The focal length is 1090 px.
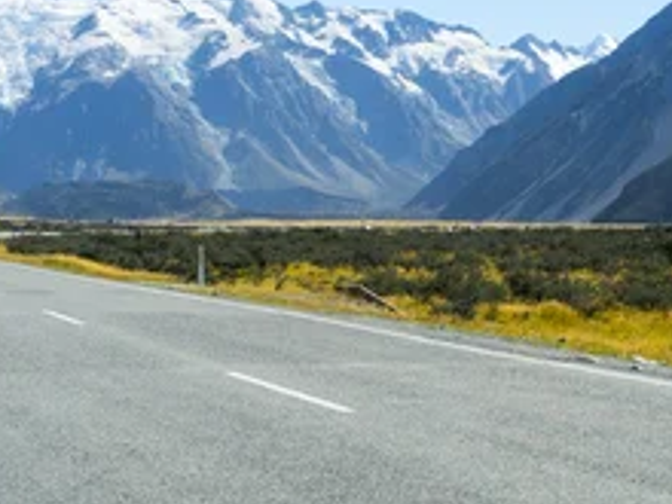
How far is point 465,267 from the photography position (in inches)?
1426

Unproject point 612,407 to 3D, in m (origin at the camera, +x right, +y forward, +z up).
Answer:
(2.48, 9.55, -1.40)

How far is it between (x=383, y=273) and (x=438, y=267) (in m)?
3.57

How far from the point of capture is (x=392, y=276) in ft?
111

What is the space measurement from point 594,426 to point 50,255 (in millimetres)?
45935

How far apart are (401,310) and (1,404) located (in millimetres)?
15959

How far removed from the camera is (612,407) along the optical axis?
955 centimetres

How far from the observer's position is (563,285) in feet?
90.3

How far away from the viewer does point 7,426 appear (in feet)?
29.4

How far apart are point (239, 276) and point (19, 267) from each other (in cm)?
717

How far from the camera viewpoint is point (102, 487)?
6.89 metres

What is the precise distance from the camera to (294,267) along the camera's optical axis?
42.2m

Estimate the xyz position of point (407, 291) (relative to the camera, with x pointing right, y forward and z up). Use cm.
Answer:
(198, 2965, -110)

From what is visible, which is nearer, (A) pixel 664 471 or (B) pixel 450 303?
(A) pixel 664 471

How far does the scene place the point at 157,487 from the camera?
270 inches

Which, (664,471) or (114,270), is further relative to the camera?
(114,270)

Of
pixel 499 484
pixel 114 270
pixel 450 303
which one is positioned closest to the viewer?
pixel 499 484

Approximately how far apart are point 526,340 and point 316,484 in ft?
32.0

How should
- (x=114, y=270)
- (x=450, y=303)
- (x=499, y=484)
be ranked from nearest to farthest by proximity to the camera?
1. (x=499, y=484)
2. (x=450, y=303)
3. (x=114, y=270)

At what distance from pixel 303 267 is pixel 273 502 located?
35613mm

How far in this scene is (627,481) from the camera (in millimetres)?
6690

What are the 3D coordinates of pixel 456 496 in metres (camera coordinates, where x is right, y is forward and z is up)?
(0.72, 6.37, -1.45)
